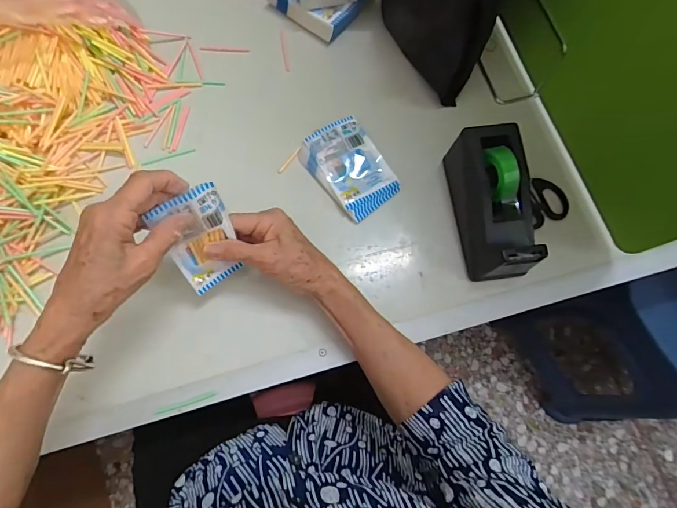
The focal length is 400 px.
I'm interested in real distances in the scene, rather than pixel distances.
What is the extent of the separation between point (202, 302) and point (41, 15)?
36.6 cm

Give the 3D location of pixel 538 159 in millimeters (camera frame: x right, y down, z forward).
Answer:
(241, -115, 498)

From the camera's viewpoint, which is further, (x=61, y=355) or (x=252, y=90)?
(x=252, y=90)

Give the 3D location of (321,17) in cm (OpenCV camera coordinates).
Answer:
(-2.2, -29.5, 49.1)

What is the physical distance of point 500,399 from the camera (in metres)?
1.039

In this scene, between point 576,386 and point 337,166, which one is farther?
point 576,386

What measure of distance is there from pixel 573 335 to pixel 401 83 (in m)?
0.967

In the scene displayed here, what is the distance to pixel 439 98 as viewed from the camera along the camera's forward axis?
19.25 inches

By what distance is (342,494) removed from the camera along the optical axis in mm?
332

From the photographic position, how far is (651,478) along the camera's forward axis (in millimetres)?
1021

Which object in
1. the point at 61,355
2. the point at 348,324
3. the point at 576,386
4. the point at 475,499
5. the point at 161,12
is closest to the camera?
the point at 61,355

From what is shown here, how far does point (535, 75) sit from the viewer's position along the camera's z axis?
48.5 cm

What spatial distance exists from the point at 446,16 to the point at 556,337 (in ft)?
3.174

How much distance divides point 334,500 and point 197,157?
1.249 ft

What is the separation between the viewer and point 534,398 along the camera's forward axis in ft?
3.435

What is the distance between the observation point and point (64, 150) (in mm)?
445

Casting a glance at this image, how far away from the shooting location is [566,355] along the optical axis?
1138 mm

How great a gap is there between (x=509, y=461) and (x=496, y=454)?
0.036 feet

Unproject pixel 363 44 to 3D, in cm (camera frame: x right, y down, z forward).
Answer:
(3.0, -26.6, 50.5)

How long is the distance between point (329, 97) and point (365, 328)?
0.296 metres

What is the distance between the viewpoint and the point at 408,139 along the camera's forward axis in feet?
1.582

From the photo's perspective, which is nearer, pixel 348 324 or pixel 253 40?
pixel 348 324

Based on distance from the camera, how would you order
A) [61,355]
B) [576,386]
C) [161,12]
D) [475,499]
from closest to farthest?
[61,355], [475,499], [161,12], [576,386]
